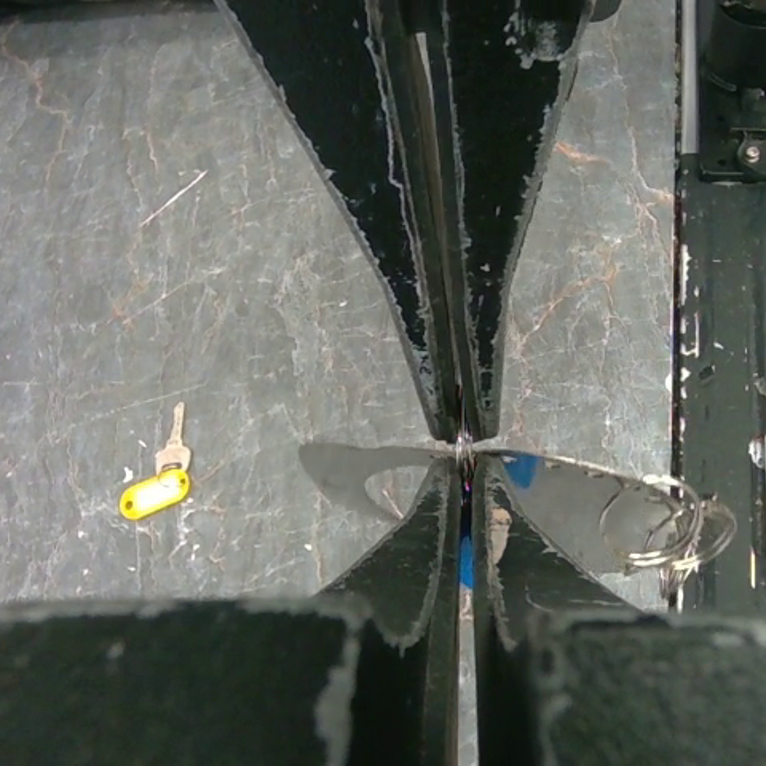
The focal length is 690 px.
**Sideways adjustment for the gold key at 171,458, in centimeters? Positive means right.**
-19.9

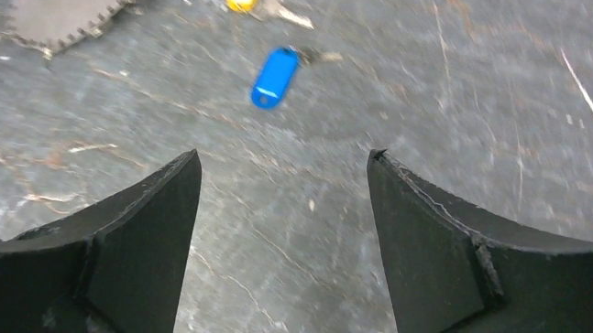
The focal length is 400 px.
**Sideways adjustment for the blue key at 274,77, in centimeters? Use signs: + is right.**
-0.8

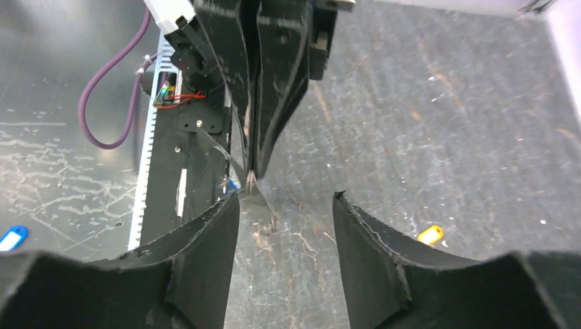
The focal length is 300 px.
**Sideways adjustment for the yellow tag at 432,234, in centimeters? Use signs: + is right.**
23.4

